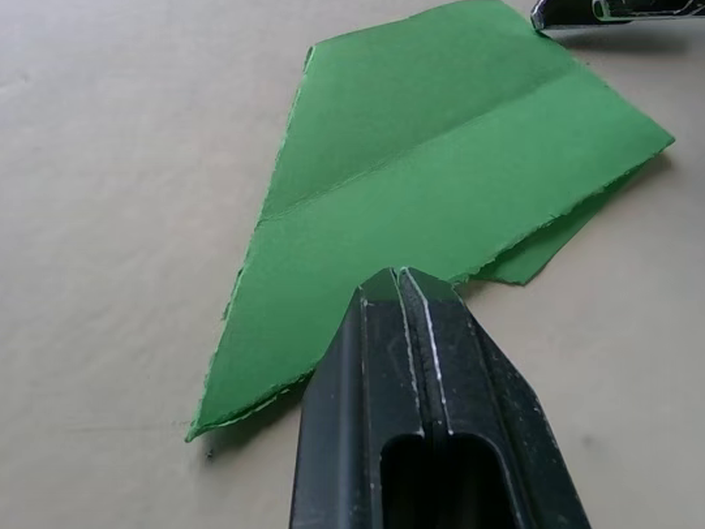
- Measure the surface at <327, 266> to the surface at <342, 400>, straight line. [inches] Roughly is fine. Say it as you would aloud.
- two inches
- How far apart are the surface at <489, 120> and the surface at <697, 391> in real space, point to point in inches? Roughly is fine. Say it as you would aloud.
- three inches
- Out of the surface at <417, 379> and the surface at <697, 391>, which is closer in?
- the surface at <417, 379>
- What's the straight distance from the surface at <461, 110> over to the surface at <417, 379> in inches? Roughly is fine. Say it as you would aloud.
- four inches
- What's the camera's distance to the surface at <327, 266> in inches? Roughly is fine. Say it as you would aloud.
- four inches
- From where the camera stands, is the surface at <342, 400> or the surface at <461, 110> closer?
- the surface at <342, 400>
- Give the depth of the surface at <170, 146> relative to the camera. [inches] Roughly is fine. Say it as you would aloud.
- five inches
